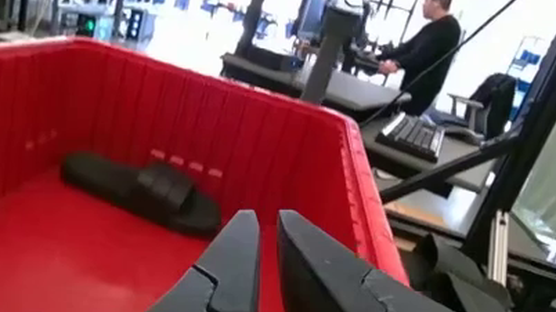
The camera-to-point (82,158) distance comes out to 2.1 feet.
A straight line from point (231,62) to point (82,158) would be 2.4 feet long.
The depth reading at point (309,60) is 4.5 feet.
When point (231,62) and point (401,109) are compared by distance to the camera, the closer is point (231,62).
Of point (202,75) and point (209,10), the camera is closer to point (202,75).
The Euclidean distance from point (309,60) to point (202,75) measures 2.6 feet.
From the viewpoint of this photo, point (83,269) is 1.5 feet away.
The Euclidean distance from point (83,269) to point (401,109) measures 4.3 feet.
